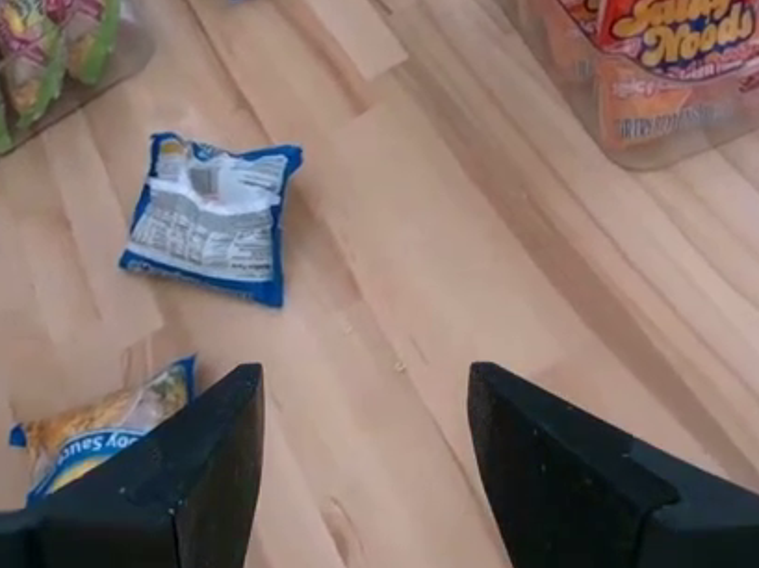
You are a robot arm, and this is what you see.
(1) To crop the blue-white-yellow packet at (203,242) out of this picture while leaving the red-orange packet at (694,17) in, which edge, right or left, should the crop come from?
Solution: left
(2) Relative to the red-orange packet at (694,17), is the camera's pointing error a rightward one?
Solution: no
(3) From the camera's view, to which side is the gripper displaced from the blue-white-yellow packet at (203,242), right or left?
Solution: right
